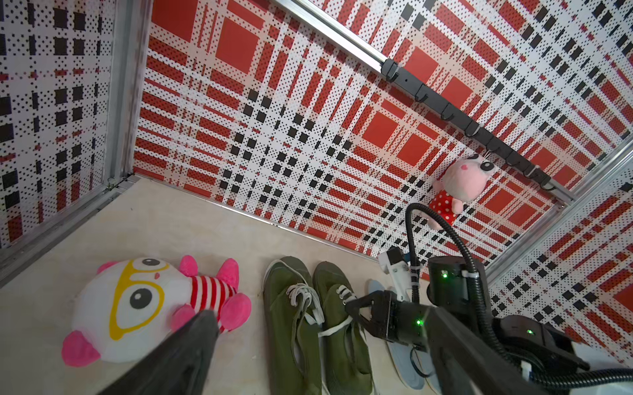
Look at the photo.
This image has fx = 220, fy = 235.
distance camera point <168, 248> Answer: 16.2 inches
Estimate, in the real 3D scene, the distance from point <537, 333> to point <168, 248>. Answer: 22.1 inches
Distance of point <483, 253> relative to point <154, 127>? Answer: 42.2 inches
Next: point <92, 260> or point <480, 162>, which is closer to the camera? Answer: point <92, 260>
distance camera point <154, 127> Answer: 19.5 inches
Between point <251, 265> and point <480, 162>, how far is it? Answer: 23.2 inches
Measured from the camera, is point <537, 333> farther than point <251, 265>? Answer: no
What distance is point <483, 253> from the camera at? Answer: 31.9 inches
